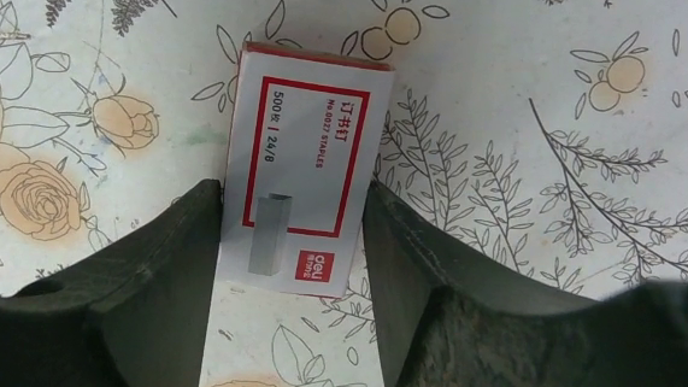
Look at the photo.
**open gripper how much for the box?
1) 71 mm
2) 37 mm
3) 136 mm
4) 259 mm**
2) 37 mm

